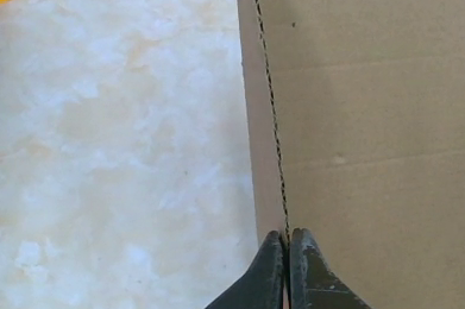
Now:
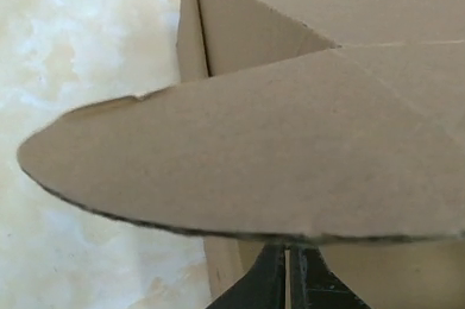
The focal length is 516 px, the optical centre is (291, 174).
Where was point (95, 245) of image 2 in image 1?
[158, 276]
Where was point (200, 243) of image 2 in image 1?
hidden
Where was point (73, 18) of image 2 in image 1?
[179, 106]
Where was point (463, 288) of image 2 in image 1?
out of view
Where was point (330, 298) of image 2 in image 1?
on the gripper
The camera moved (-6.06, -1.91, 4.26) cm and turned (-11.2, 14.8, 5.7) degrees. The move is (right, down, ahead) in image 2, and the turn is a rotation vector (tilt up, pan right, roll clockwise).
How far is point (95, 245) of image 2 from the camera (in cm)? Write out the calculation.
Match in image 1: (158, 276)
Lens distortion: small
Corrected for the turn = (158, 276) rotated by (11.2, -14.8, -5.7) degrees = (14, 199)
Parallax in x = 14 − 95 = -81 px
Pixels from centre = 14 − 291 = -277 px
Depth = (focal length × move right − pixels from centre × move ahead) / parallax = (516 × (-6.06) − (-277) × 4.26) / (-81) = (-3126.96 − (-1180.02)) / (-81) = -1946.94 / (-81) = 24.0 cm
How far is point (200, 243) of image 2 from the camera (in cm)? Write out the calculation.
Match in image 1: hidden, so can't triangulate
Estimated depth ≈ 26.0 cm
